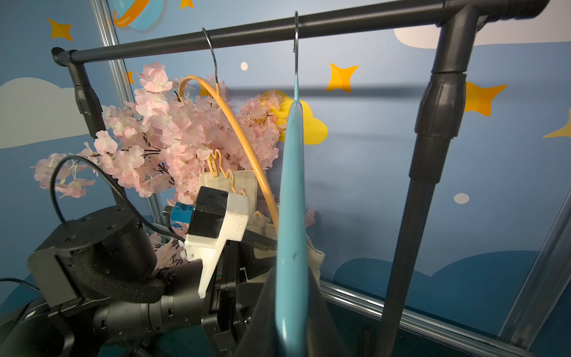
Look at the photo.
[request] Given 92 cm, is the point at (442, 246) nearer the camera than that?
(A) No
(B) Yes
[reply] (B)
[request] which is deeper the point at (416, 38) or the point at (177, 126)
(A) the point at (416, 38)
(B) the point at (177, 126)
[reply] (A)
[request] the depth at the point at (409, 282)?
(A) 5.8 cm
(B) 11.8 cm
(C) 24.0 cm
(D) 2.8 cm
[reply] (C)
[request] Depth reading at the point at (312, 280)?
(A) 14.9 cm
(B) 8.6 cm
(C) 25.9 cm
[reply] (B)
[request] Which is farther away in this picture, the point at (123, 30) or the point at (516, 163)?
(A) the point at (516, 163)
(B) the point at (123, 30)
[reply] (B)
